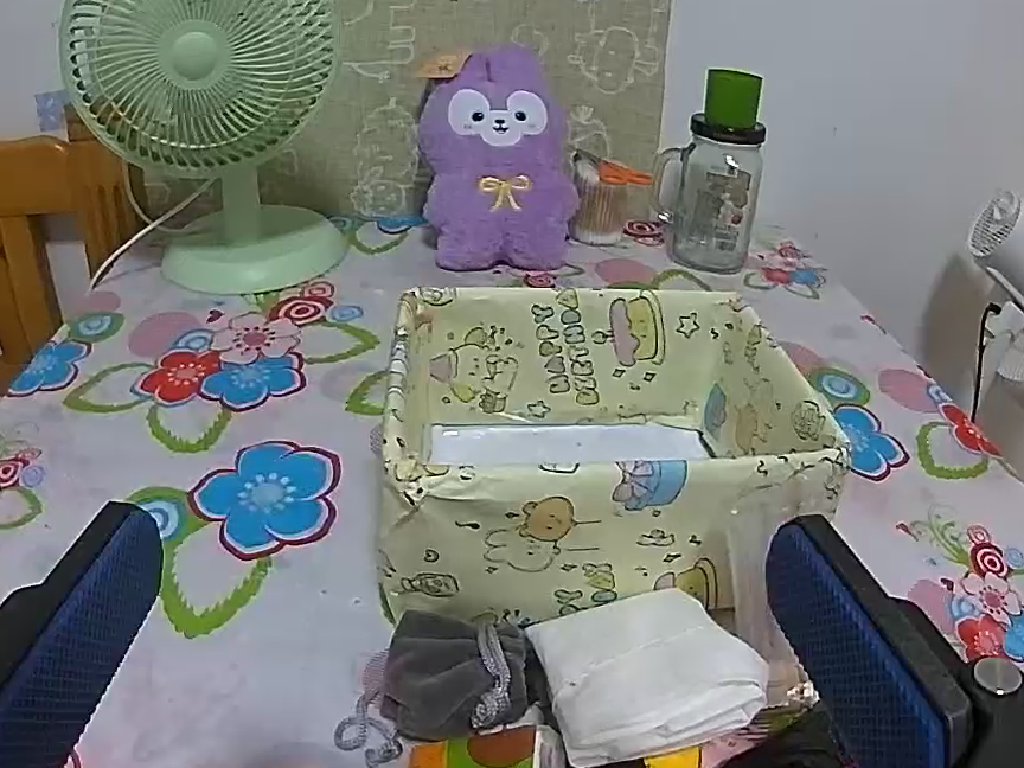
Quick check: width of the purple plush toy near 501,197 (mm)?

124 millimetres

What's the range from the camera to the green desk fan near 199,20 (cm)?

46 centimetres

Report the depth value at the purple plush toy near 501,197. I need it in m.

0.63 metres

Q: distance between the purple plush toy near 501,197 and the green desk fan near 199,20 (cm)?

30 centimetres

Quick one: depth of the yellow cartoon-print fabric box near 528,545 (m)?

0.28 metres

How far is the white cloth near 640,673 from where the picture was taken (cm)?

23 centimetres

